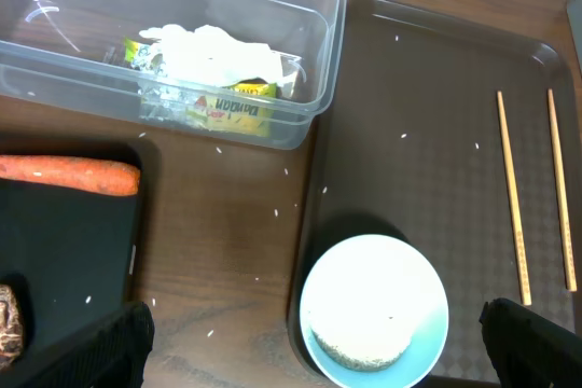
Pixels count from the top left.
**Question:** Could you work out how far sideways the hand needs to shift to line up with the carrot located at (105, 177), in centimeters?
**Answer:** 17.3cm to the left.

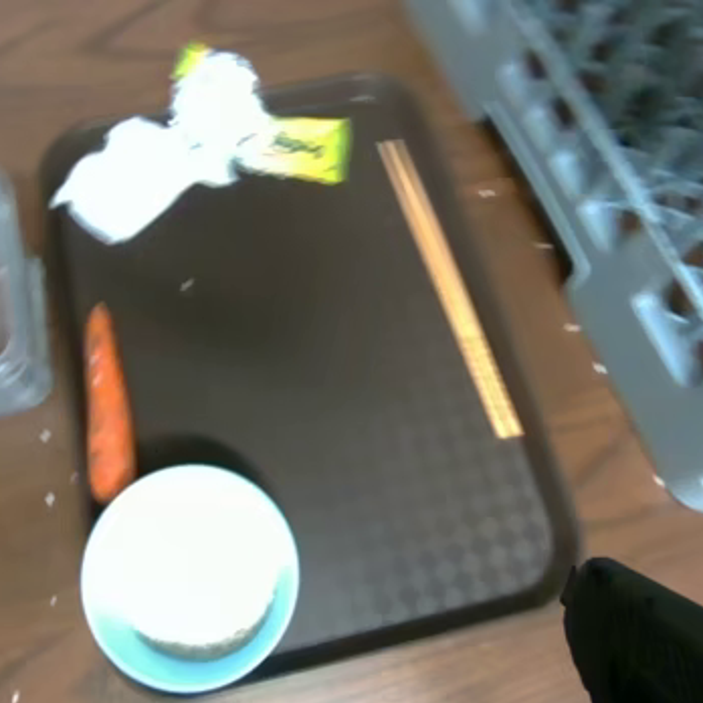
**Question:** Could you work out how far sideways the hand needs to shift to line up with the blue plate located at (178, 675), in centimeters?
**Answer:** 4.4cm to the left.

